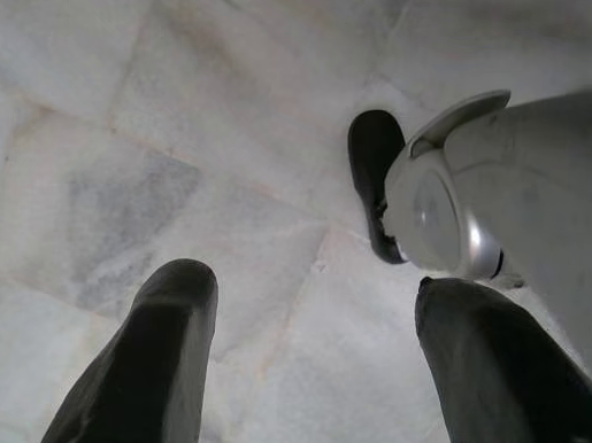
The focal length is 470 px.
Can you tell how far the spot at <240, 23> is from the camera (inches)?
approx. 22.3 inches

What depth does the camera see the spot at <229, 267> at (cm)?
approx. 62.5 centimeters

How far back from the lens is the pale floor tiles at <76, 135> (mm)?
approx. 596 millimeters

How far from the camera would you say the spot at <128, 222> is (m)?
approx. 0.616 meters

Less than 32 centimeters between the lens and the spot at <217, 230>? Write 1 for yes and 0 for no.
0

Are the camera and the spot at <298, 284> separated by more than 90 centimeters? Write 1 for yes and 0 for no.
0

